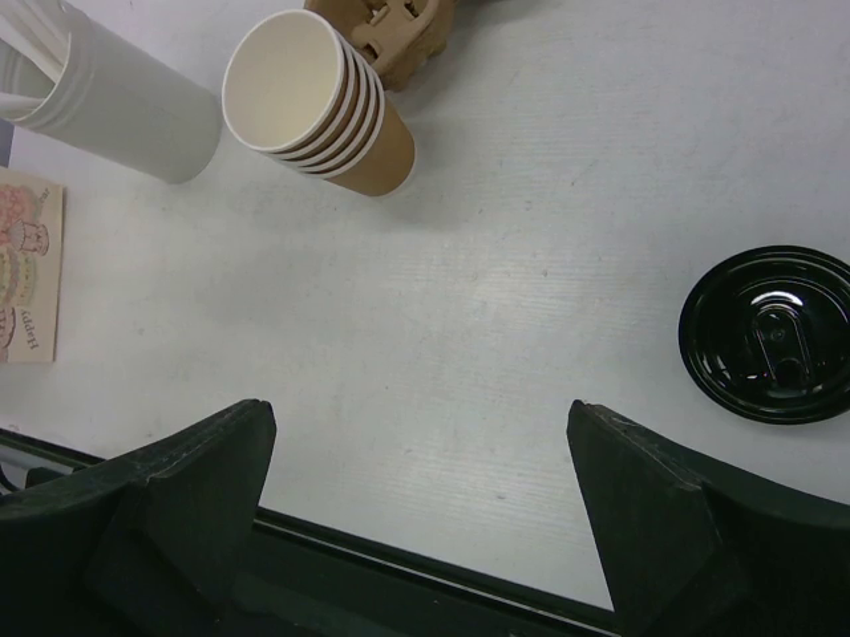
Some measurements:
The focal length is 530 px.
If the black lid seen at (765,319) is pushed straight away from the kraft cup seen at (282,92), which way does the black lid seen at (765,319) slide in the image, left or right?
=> Right
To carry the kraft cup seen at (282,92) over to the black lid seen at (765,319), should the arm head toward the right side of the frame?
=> Yes
